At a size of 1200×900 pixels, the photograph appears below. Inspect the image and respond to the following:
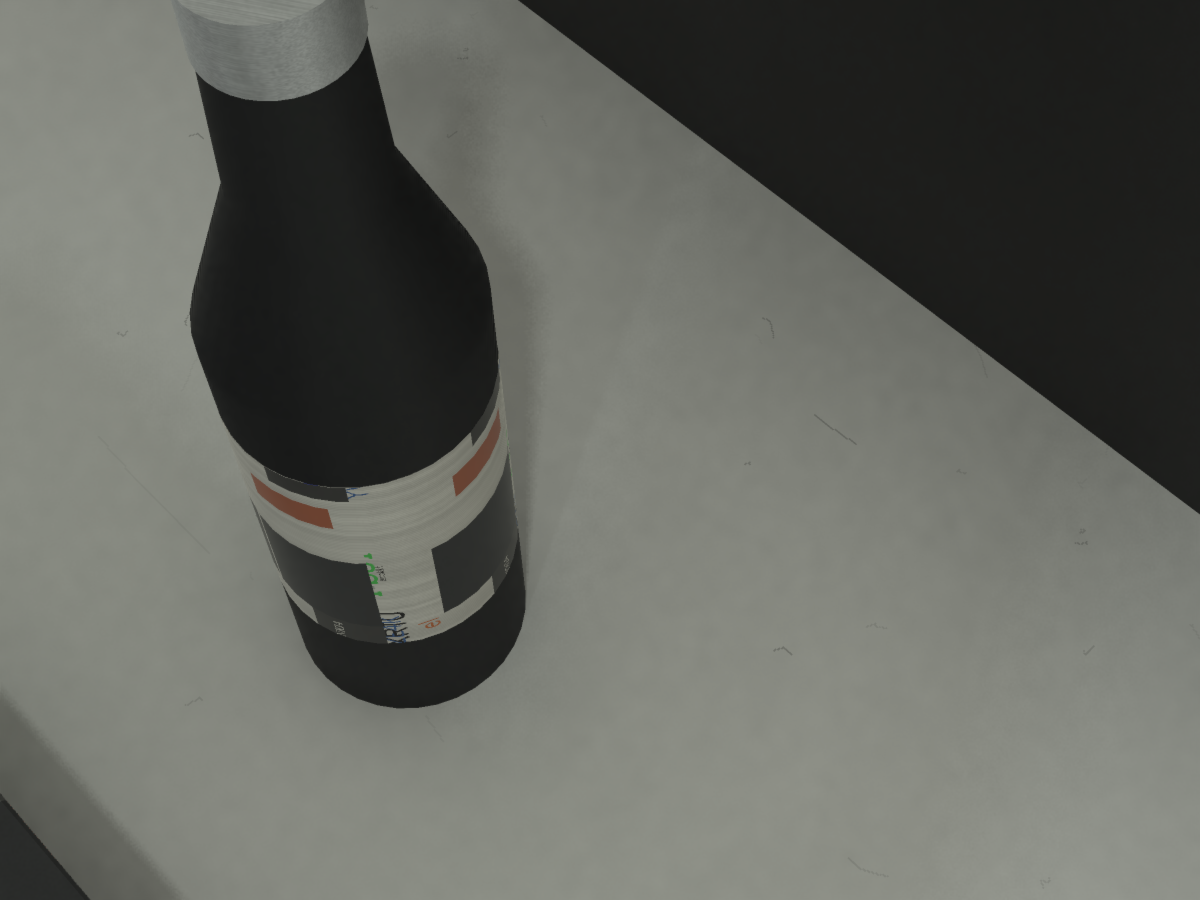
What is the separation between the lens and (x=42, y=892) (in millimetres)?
388

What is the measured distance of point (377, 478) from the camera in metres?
0.368

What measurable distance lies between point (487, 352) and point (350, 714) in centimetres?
13.9

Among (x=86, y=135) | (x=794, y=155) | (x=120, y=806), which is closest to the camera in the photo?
(x=120, y=806)

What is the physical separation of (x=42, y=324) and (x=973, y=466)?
0.882 ft

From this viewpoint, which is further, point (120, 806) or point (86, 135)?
point (86, 135)

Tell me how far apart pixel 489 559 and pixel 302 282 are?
115 millimetres

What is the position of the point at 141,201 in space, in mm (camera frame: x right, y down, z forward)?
(-139, -75, 554)

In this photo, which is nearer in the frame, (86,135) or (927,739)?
(927,739)

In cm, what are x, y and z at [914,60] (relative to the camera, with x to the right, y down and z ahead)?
(7.9, -9.8, 46.1)

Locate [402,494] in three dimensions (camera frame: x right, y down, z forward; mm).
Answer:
(-41, 9, 376)

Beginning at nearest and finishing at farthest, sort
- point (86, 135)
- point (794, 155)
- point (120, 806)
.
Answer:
point (120, 806) < point (794, 155) < point (86, 135)

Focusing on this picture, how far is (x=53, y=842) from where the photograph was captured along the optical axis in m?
0.452

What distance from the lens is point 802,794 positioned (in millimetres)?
455

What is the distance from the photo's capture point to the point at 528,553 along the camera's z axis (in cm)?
49.1

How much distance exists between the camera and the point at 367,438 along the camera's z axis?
0.354 meters

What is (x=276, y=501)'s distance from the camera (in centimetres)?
38.5

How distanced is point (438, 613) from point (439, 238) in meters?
0.113

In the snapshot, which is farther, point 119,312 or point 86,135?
point 86,135

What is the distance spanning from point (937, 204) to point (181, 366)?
0.217 m

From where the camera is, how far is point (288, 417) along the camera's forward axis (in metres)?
0.349

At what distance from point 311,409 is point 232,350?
0.73 inches

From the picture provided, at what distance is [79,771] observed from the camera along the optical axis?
461 millimetres
